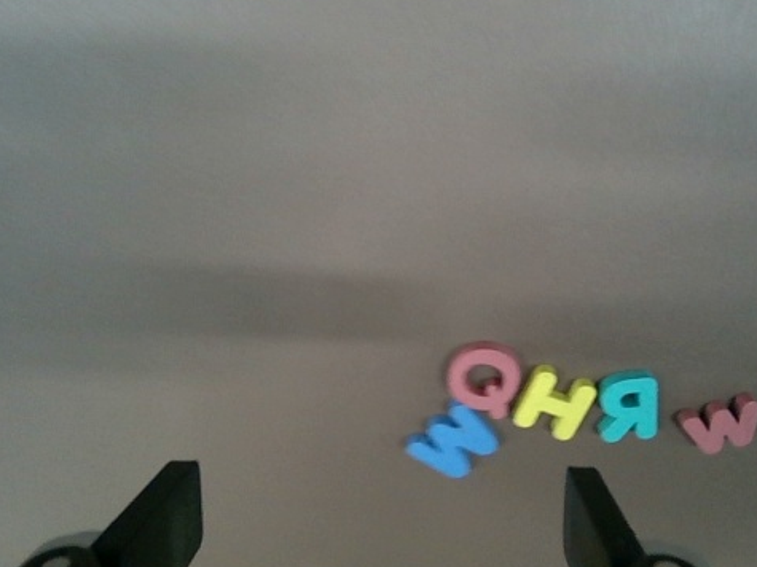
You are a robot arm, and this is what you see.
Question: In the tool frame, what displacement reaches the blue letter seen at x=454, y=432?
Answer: right 2.6 centimetres, down 3.0 centimetres, forward 12.9 centimetres

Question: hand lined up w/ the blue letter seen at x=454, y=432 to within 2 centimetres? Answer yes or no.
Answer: no

